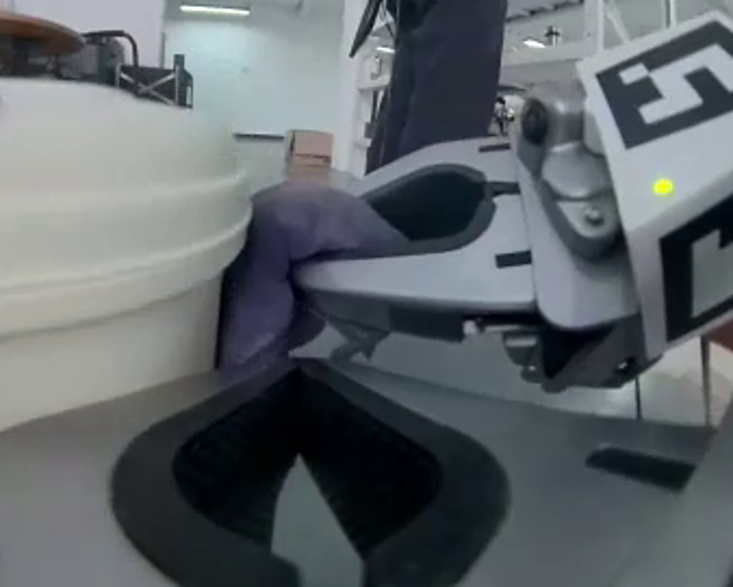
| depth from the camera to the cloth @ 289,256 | 14 cm |
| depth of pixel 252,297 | 14 cm |
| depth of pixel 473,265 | 11 cm |
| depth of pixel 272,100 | 481 cm |
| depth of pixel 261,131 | 503 cm |
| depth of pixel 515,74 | 112 cm |
